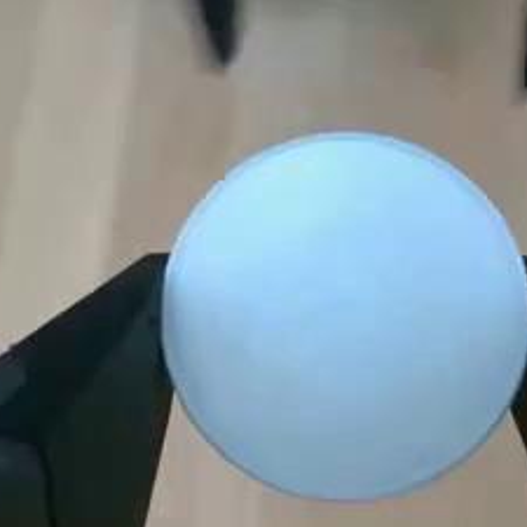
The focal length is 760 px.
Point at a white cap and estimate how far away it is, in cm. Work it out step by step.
Location: (347, 303)
Edge pixels: (346, 134), (346, 497)
Apparent span = 497 − 134 = 363 px
Real span ≈ 4.4 cm
Distance from the camera = focal length × real span ÷ apparent span = 760 × 4.4 ÷ 363 = 9.2 cm
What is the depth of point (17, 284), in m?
0.308
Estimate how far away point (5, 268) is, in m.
0.311
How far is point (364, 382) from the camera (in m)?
0.089
